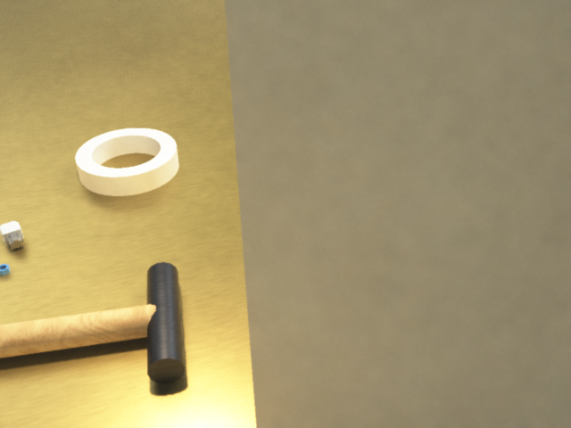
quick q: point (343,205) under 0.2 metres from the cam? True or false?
False.
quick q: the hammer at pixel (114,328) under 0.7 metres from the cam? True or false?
True.
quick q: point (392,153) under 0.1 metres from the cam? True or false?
False.
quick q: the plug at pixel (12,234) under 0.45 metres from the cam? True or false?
False.
